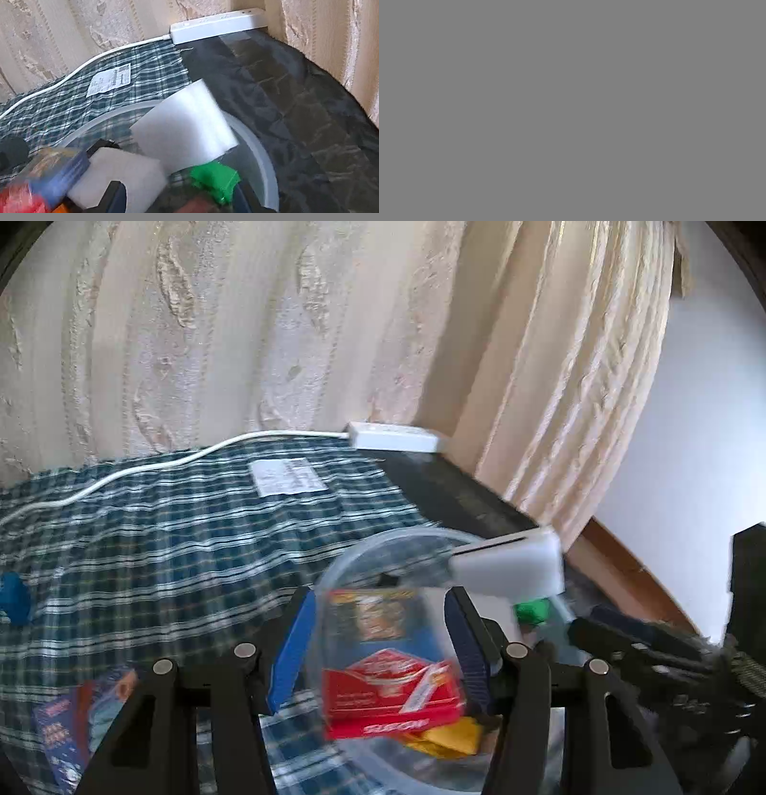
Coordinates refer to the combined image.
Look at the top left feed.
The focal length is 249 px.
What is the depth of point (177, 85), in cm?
34.2
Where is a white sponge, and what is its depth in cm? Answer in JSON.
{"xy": [184, 126], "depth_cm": 16.1}
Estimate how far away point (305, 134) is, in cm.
22.2
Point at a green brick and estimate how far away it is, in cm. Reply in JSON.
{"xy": [216, 176], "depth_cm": 17.6}
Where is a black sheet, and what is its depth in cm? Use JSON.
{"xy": [325, 130], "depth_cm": 21.7}
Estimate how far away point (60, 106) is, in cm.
39.4
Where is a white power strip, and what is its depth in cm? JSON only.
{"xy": [220, 26], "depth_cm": 42.9}
